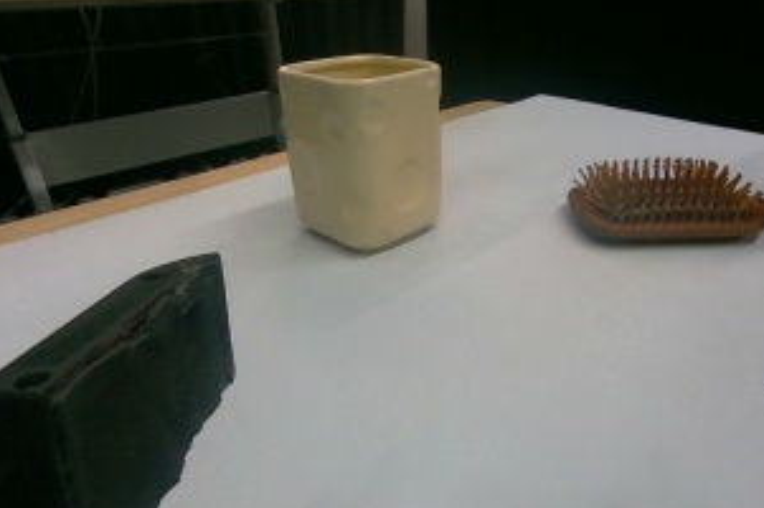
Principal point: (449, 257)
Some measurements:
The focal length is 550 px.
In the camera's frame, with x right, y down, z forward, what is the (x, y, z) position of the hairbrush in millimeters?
(145, -39, 373)
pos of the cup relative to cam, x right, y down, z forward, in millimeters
(-50, -76, 312)
